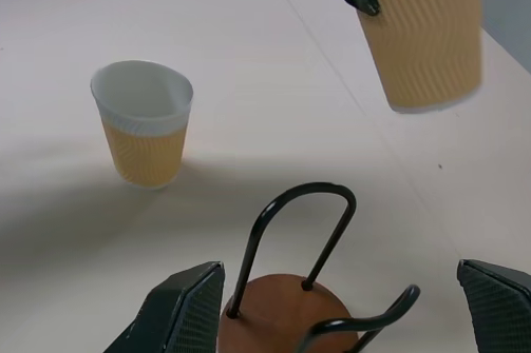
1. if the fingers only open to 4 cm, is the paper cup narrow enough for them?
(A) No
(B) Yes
(A) No
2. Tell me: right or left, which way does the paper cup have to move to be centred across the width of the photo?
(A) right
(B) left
(A) right
